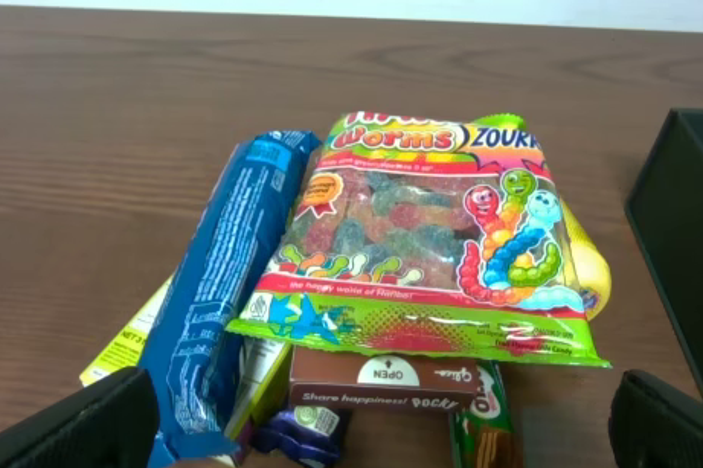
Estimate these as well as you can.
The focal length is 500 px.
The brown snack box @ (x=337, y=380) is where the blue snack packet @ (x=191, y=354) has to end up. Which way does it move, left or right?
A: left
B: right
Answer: B
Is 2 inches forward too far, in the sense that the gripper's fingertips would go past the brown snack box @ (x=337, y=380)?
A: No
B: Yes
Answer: A
